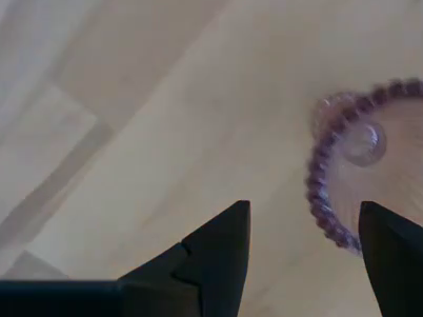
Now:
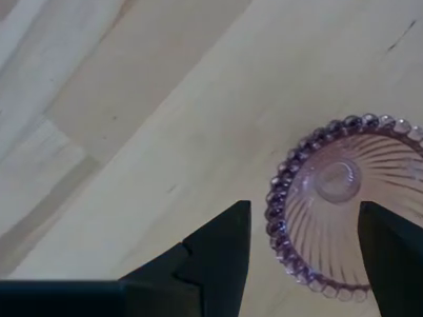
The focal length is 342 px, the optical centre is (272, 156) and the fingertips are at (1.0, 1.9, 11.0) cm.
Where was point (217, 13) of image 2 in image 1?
out of view
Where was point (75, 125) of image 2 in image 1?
[84, 91]
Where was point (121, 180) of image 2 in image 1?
[136, 146]
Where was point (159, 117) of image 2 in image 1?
[172, 79]
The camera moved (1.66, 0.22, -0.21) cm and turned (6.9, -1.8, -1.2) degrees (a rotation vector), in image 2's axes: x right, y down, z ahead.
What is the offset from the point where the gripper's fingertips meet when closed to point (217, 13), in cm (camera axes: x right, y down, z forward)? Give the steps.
In image 1: out of view, so can't triangulate
Estimated depth ≈ 18.8 cm
Right of the camera = (x - centre x) · depth / focal length = (217 - 272) · 18.8 / 342 = -3.0 cm
Down from the camera = (y - centre y) · depth / focal length = (13 - 156) · 18.8 / 342 = -7.9 cm
From the fingertips = (right, down, depth) - fingertips = (-3.0, -7.9, 18.8) - (1.0, 1.9, 11.0) = (-4.0, -9.8, 7.8) cm
Between the fingers? no
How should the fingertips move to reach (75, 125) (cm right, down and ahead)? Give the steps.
In image 1: (84, 91)
Lens distortion: small
Corrected for the turn = (84, 91) rotated by (-6.9, 1.8, 1.2) degrees = (102, 130)
Parallax in x = 102 - 75 = 27 px
Pixels from centre = 102 - 272 = -170 px
Depth = (focal length · move right - pixels from centre · move ahead) / parallax = (342 · 1.66 - (-170) · (-0.21)) / 27 = (567.72 - 35.7) / 27 = 532.02 / 27 = 19.7 cm
Right of the camera ≈ -11.5 cm
Down from the camera ≈ -1.8 cm
From the fingertips = (right, down, depth) - fingertips = (-11.5, -1.8, 19.7) - (1.0, 1.9, 11.0) = (-12.5, -3.7, 8.7) cm
Between the fingers? no
